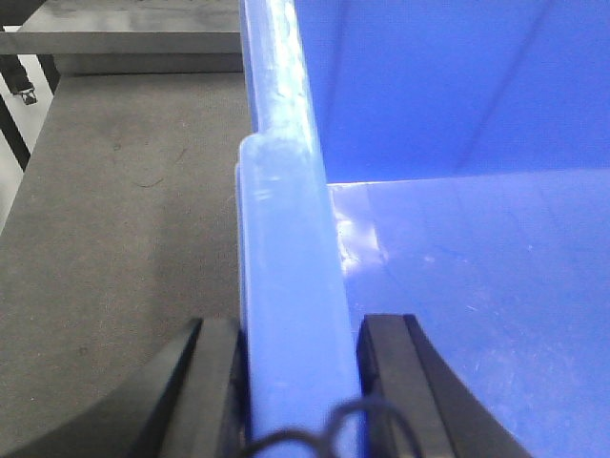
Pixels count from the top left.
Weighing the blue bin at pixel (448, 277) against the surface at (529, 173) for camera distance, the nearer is the blue bin at pixel (448, 277).
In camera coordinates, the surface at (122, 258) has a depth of 56.4 cm.
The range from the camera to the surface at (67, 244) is 58.1 cm.
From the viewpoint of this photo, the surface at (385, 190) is 34.9 cm away.
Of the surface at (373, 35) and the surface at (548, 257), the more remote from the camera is the surface at (548, 257).
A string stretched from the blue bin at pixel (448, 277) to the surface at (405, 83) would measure 12.7 cm.
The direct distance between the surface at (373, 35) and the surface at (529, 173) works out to 18.6 cm.
